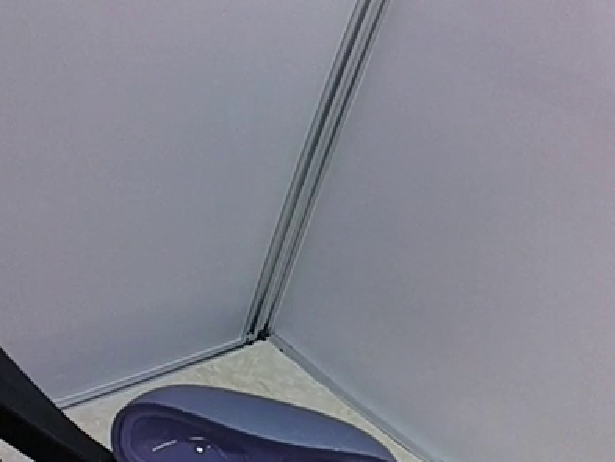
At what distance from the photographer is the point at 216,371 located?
70.4 cm

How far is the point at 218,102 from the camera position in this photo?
23.24 inches

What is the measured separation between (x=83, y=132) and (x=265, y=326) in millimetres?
475

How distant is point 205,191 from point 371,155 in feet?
0.737

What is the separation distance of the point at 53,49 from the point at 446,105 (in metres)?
0.450

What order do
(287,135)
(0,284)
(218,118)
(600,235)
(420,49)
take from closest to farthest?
(0,284), (600,235), (218,118), (420,49), (287,135)

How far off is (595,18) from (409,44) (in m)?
0.242

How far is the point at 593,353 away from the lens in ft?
1.777

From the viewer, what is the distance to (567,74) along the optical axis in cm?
53.4

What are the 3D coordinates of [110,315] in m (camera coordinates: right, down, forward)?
(-0.241, 0.101, 0.616)

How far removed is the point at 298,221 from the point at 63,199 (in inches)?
14.52

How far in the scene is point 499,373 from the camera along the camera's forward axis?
24.36 inches

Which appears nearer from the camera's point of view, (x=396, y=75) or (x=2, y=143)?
(x=2, y=143)

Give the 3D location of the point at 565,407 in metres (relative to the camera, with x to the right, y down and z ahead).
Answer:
(0.309, 0.214, 0.567)

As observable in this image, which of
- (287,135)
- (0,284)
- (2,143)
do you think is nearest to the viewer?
(2,143)

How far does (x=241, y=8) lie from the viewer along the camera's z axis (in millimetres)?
544

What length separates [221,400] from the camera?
0.106 metres

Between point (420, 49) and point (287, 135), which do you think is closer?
point (420, 49)

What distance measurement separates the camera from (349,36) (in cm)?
68.6

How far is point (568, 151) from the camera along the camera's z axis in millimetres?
544

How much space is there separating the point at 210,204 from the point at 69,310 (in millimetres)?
217

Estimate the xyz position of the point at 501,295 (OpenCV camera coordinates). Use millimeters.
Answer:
(233, 77, 612)

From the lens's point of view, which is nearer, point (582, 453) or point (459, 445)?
point (582, 453)
